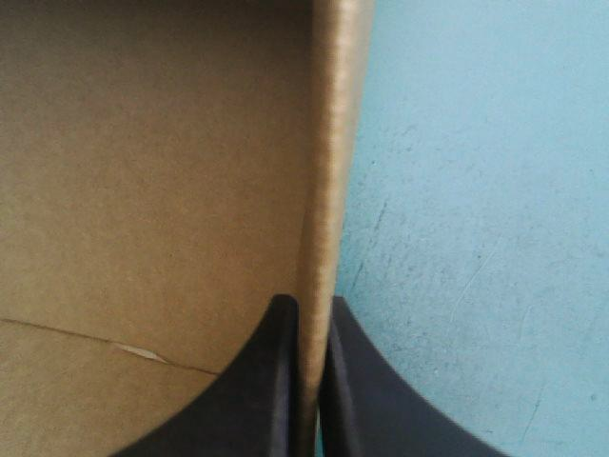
Say the depth of the point at (551, 190). Use millimetres. Number only. Answer: 376
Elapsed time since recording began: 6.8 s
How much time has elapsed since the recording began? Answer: 6.8 seconds.
For this image, determine the depth of the point at (364, 395). Use millimetres. Number only. Answer: 76
From the camera, how far is the teal-green cover @ (477, 189), in millimetres? Number only. Answer: 382
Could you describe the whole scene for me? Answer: This is a close-up view with a plain brown surface, which looks like cardboard, on the left and a scuffed blue-green surface on the right. A blurry tan edge runs from top to bottom between them. Dark gripper tips come in from the bottom, near that edge.
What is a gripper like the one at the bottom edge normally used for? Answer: It is used to grasp and hold objects.
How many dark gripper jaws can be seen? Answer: Two.
What is the distance between the camera and the point at (41, 208), in millimetres? Number only. Answer: 217
